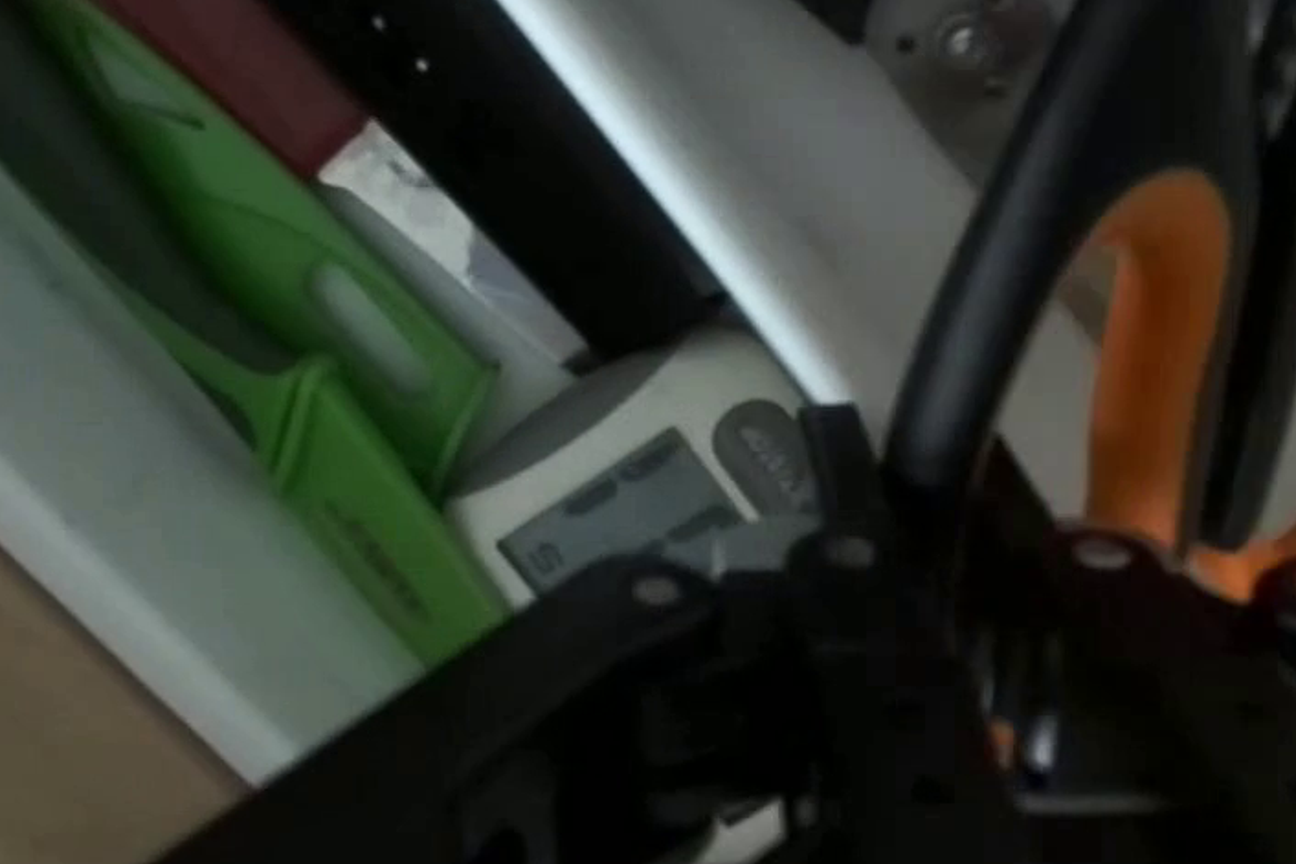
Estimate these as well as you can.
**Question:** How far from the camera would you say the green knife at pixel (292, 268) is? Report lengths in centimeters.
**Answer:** 20.4 cm

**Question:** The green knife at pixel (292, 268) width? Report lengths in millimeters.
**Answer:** 19 mm

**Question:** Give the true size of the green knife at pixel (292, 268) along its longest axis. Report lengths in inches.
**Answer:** 3.5 in

